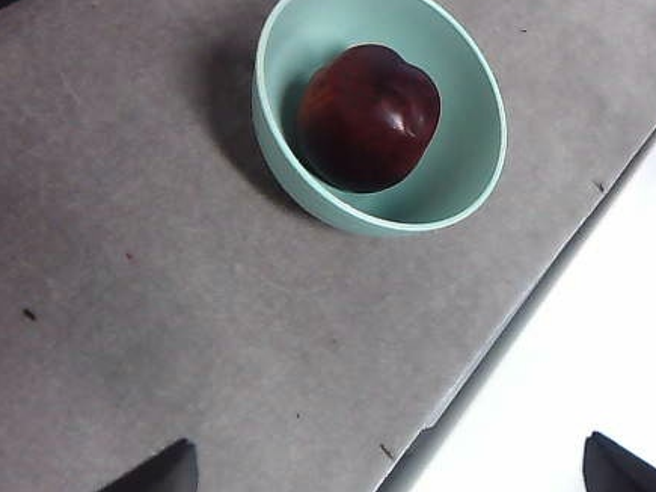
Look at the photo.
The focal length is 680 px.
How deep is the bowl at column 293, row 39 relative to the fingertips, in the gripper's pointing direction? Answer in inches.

The bowl at column 293, row 39 is 8.9 in ahead.

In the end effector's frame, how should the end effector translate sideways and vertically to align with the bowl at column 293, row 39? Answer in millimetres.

Go 46 mm left and 69 mm up.

